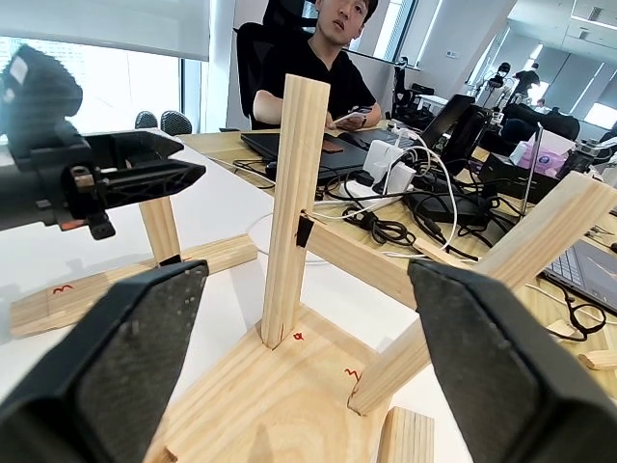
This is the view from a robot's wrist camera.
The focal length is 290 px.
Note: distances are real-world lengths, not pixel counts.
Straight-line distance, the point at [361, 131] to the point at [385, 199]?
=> 65.5 cm
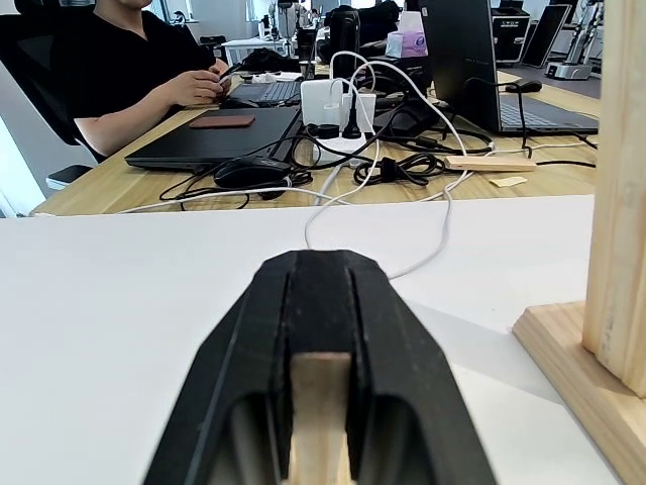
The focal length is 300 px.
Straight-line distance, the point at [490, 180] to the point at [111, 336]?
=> 47.7 cm
